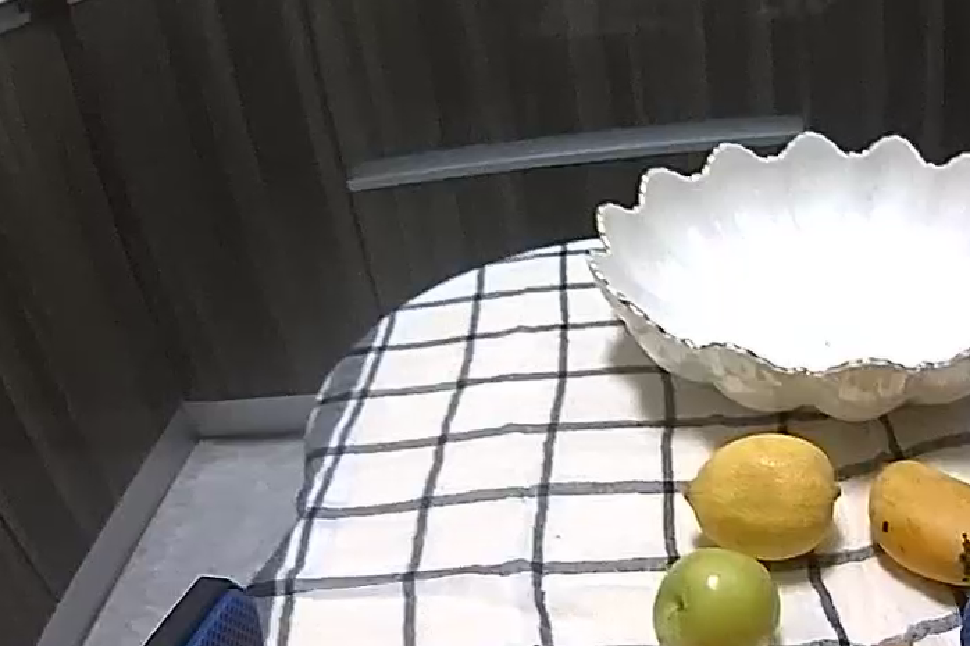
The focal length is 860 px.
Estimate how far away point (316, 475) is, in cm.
44.6
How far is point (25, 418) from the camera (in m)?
0.870
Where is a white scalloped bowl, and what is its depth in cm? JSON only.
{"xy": [831, 274], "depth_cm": 56.3}
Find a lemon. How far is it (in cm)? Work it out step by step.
Location: (765, 496)
Endpoints: (685, 498), (837, 498)
Size in the image = 837 - 685 = 152 px
True size ≈ 6.4 cm
Distance = focal length * true size / size in the image = 860 * 6.4 / 152 = 36.2 cm
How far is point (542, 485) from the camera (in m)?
0.423
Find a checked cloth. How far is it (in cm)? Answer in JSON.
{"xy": [484, 510], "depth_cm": 41.0}
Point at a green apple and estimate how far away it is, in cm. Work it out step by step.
Location: (716, 610)
Endpoints: (653, 610), (780, 610)
Size in the image = 780 - 653 = 127 px
True size ≈ 4.7 cm
Distance = focal length * true size / size in the image = 860 * 4.7 / 127 = 31.8 cm
